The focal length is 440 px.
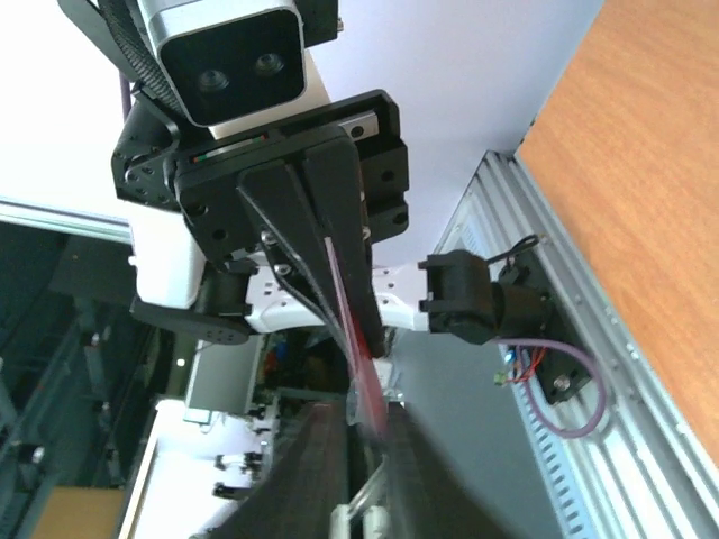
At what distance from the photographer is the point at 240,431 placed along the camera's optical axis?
3589 millimetres

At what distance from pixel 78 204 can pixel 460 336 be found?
66.4 cm

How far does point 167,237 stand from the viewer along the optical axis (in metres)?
0.342

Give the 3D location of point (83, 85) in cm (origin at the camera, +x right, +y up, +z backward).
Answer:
(-37.7, 25.0, -60.4)

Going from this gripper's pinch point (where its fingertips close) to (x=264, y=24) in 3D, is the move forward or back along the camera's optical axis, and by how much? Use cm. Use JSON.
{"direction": "forward", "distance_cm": 2.9}

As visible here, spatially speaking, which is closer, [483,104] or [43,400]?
[483,104]

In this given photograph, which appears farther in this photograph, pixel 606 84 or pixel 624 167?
pixel 606 84

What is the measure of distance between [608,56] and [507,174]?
20.5 centimetres

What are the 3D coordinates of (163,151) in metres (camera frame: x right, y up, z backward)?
(-0.112, 0.067, -0.255)

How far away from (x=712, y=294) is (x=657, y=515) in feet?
0.574

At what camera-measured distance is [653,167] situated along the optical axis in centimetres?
39.8

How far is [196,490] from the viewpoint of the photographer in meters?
3.547

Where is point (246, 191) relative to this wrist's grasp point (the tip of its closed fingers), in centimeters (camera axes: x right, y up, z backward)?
(-4.1, 6.1, -6.7)

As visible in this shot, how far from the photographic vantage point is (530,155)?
0.595 meters

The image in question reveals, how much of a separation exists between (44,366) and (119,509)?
1393mm

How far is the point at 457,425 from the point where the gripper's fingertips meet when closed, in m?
0.614

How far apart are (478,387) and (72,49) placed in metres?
0.708

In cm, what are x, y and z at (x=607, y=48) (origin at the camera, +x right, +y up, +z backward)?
(27.8, 24.1, -48.3)

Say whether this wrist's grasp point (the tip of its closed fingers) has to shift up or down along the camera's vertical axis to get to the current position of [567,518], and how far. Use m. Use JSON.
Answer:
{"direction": "down", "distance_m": 0.207}

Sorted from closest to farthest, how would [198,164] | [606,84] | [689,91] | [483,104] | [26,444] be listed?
[198,164] → [689,91] → [606,84] → [483,104] → [26,444]

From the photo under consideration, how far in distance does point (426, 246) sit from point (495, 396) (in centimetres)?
35.1

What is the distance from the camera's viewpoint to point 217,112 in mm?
150

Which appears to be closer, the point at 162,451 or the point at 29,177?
the point at 29,177

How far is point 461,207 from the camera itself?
77.0cm

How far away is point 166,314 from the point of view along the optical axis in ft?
1.449

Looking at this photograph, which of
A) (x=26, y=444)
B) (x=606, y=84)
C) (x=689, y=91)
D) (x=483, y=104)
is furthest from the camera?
(x=26, y=444)

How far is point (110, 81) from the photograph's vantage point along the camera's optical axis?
602mm
